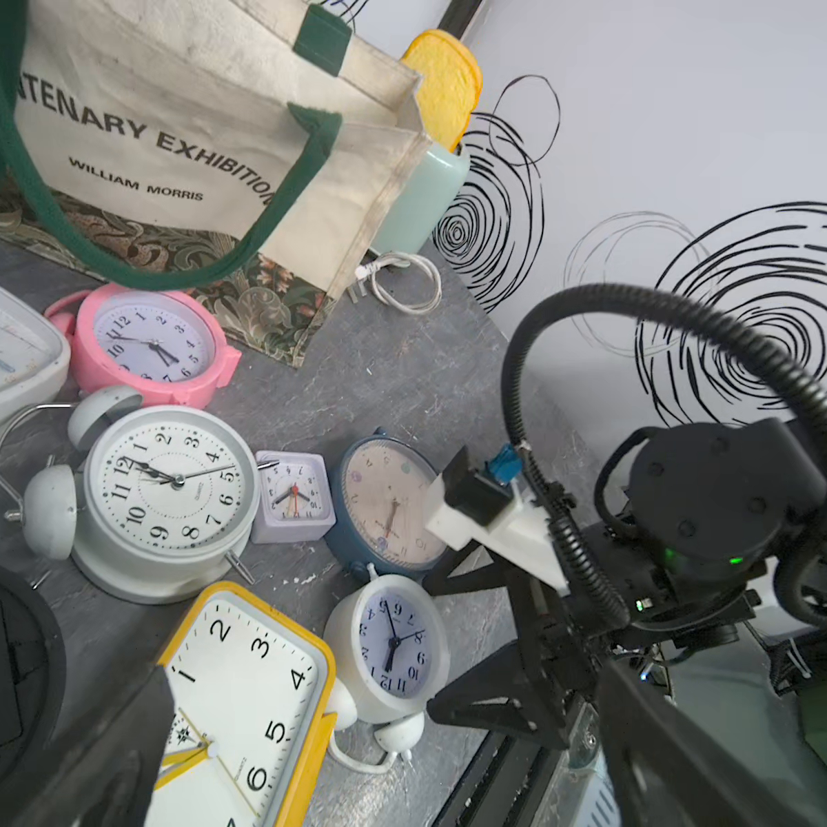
If the blue-rimmed alarm clock at (382,477) and the yellow square clock at (249,667) were swept rightward together in the camera's view, which of the blue-rimmed alarm clock at (382,477) or the yellow square clock at (249,667) would be at the back, liable to be bumped from behind?
a. the blue-rimmed alarm clock b. the yellow square clock
b. the yellow square clock
To crop this photo so the blue-rimmed alarm clock at (382,477) stays in but the yellow square clock at (249,667) is cut off, which side should I trim from, right or left?
a. right b. left
b. left
A laser rangefinder at the camera fires one pulse that strikes both the blue-rimmed alarm clock at (382,477) and the yellow square clock at (249,667). Does the reflection off the blue-rimmed alarm clock at (382,477) come back earlier?
a. yes b. no
b. no
